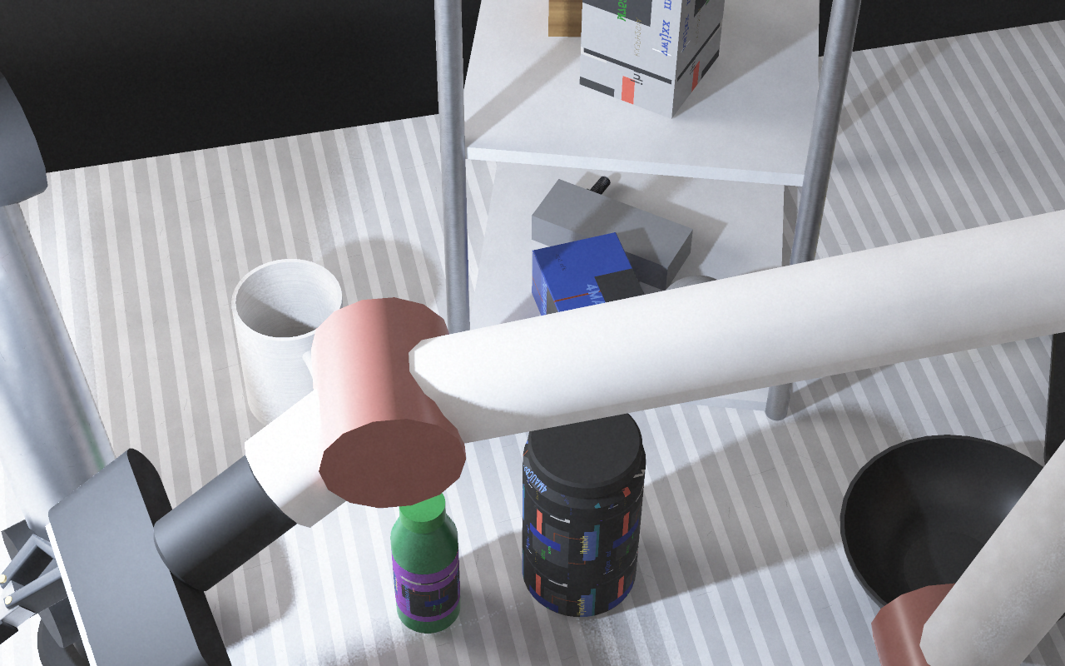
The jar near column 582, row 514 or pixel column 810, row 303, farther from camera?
The jar near column 582, row 514.
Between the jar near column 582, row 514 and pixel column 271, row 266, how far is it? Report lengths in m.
0.3 meters.
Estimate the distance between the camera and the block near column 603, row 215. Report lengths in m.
1.5 meters.
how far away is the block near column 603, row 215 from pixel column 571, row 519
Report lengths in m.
0.4 meters.
